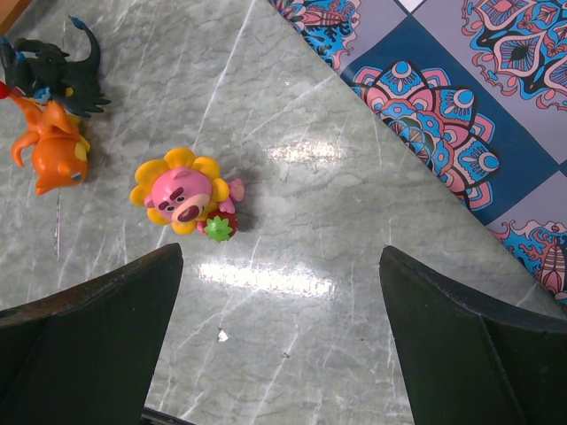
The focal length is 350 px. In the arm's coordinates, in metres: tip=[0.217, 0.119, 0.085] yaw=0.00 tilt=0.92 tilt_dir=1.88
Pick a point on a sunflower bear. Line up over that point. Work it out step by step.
Sunflower bear: at (182, 189)
Where the gripper would land: (328, 238)
Gap right in the picture ≈ -0.071 m
Gap up in the picture ≈ 0.030 m
Picture right, in the arm's axes = (cos(yaw), sin(yaw)) = (cos(0.00), sin(0.00)) = (1.000, 0.000)
Picture up, in the arm's axes = (-sin(yaw), cos(yaw)) = (0.000, 1.000)
Move = gap right × picture right + gap up × picture up = -0.071 × (1.000, 0.000) + 0.030 × (0.000, 1.000) = (-0.071, 0.030) m
Goal = tip + move = (0.217, 0.119) + (-0.071, 0.030) = (0.146, 0.149) m
Length of the move = √((-0.071)² + 0.030²) = 0.077 m
Lined up before moving (within 0.02 m)? 0.077 ≥ 0.02, so no
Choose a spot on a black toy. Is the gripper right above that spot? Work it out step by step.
Black toy: at (44, 77)
Where the gripper would land: (328, 238)
Gap right in the picture ≈ -0.191 m
Gap up in the picture ≈ 0.111 m
Picture right, in the arm's axes = (cos(yaw), sin(yaw)) = (cos(0.00), sin(0.00)) = (1.000, 0.000)
Picture up, in the arm's axes = (-sin(yaw), cos(yaw)) = (0.000, 1.000)
Move = gap right × picture right + gap up × picture up = -0.191 × (1.000, 0.000) + 0.111 × (0.000, 1.000) = (-0.191, 0.111) m
Goal = tip + move = (0.217, 0.119) + (-0.191, 0.111) = (0.026, 0.230) m
Length of the move = √((-0.191)² + 0.111²) = 0.221 m
Lined up (within 0.02 m)? 0.221 ≥ 0.02, so no
